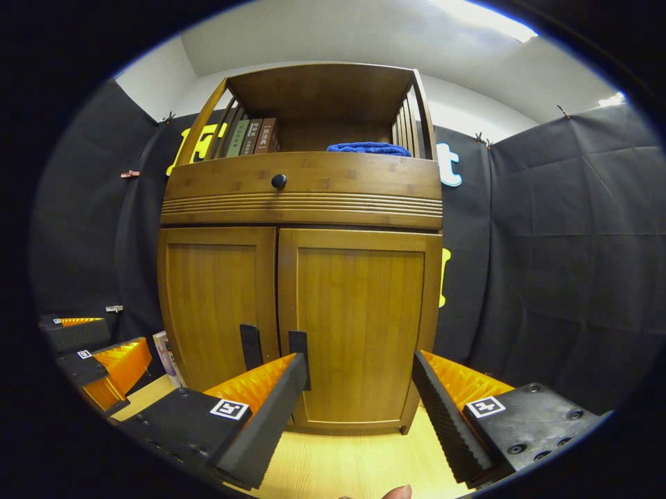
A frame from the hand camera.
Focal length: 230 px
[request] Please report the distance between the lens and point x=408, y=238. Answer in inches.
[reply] 13.7 in
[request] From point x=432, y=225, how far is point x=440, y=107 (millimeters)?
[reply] 1370 mm
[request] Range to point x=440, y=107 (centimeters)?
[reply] 107.1 cm
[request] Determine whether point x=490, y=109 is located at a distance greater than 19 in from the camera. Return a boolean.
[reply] true
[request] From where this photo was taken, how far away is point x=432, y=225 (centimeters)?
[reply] 34.9 cm
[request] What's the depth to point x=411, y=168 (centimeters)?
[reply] 36.2 cm
